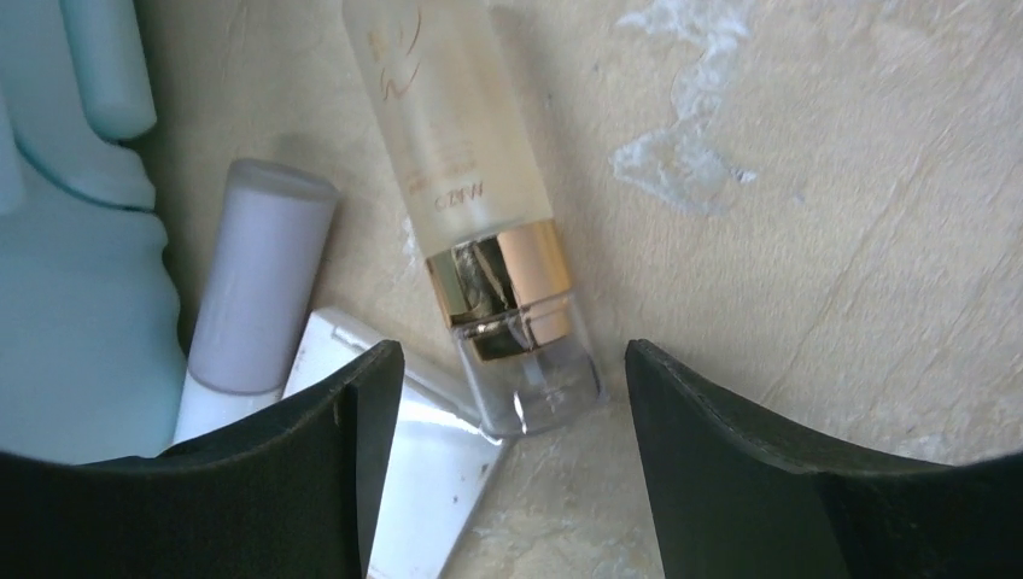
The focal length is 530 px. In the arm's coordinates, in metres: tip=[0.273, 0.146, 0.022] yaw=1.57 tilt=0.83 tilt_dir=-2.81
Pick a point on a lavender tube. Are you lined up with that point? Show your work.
Lavender tube: pixel (261, 291)
Going straight down, the gripper lands at: (515, 351)
Gap right in the picture ≈ -0.077 m
Gap up in the picture ≈ 0.016 m
Picture right, in the arm's axes = (cos(yaw), sin(yaw)) = (cos(1.57), sin(1.57)) = (0.001, 1.000)
Picture up, in the arm's axes = (-sin(yaw), cos(yaw)) = (-1.000, 0.001)
Move = gap right * picture right + gap up * picture up = -0.077 * (0.001, 1.000) + 0.016 * (-1.000, 0.001) = (-0.016, -0.077) m
Goal = tip + move = (0.273, 0.146) + (-0.016, -0.077) = (0.257, 0.069) m
Length of the move = sqrt((-0.016)^2 + (-0.077)^2) = 0.079 m
Lined up (within 0.02 m)? 0.079 >= 0.02, so no
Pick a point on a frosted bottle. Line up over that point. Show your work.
Frosted bottle: pixel (477, 181)
Going straight down, the gripper lands at: (515, 351)
Gap right in the picture ≈ -0.005 m
Gap up in the picture ≈ 0.046 m
Picture right, in the arm's axes = (cos(yaw), sin(yaw)) = (cos(1.57), sin(1.57)) = (0.001, 1.000)
Picture up, in the arm's axes = (-sin(yaw), cos(yaw)) = (-1.000, 0.001)
Move = gap right * picture right + gap up * picture up = -0.005 * (0.001, 1.000) + 0.046 * (-1.000, 0.001) = (-0.046, -0.005) m
Goal = tip + move = (0.273, 0.146) + (-0.046, -0.005) = (0.227, 0.141) m
Length of the move = sqrt((-0.046)^2 + (-0.005)^2) = 0.046 m
Lined up before moving (within 0.02 m)? 0.046 >= 0.02, so no
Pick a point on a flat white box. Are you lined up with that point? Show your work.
Flat white box: pixel (416, 466)
Going straight down, the gripper lands at: (515, 351)
Gap right in the picture ≈ -0.034 m
Gap up in the picture ≈ -0.041 m
Picture right, in the arm's axes = (cos(yaw), sin(yaw)) = (cos(1.57), sin(1.57)) = (0.001, 1.000)
Picture up, in the arm's axes = (-sin(yaw), cos(yaw)) = (-1.000, 0.001)
Move = gap right * picture right + gap up * picture up = -0.034 * (0.001, 1.000) + (-0.041) * (-1.000, 0.001) = (0.041, -0.034) m
Goal = tip + move = (0.273, 0.146) + (0.041, -0.034) = (0.314, 0.112) m
Length of the move = sqrt(0.041^2 + (-0.034)^2) = 0.053 m
Lined up (within 0.02 m)? 0.053 >= 0.02, so no
